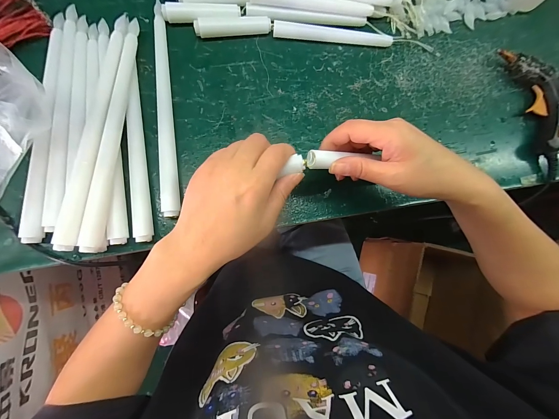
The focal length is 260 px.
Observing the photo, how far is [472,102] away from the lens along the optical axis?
0.336 metres

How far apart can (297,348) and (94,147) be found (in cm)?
30.4

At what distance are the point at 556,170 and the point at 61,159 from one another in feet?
1.904

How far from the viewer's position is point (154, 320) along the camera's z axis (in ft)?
0.690

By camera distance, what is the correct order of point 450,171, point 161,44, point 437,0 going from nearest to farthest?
point 450,171 < point 161,44 < point 437,0

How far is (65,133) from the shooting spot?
0.272 metres

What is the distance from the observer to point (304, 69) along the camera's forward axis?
318 mm

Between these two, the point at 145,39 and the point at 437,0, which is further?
the point at 437,0

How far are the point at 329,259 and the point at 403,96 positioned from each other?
0.294 meters

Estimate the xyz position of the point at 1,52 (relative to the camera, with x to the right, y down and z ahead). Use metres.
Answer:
(-0.233, -0.132, 0.216)

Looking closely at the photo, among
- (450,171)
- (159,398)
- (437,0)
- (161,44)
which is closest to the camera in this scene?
(450,171)

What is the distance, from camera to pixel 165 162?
282mm

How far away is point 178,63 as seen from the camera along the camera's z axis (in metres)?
0.302

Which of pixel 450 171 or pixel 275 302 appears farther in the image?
pixel 275 302

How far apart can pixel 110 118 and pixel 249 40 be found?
0.183 metres

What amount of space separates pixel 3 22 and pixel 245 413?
439mm

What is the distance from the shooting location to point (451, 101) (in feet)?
1.090

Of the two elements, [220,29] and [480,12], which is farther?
[480,12]

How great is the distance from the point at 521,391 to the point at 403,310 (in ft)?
2.013

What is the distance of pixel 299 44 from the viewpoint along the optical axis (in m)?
0.321

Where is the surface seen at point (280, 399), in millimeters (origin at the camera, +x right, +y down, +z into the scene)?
(1, 158, 215)

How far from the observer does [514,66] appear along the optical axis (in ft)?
1.090

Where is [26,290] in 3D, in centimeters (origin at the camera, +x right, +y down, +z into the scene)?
(-46.4, 14.9, 47.4)
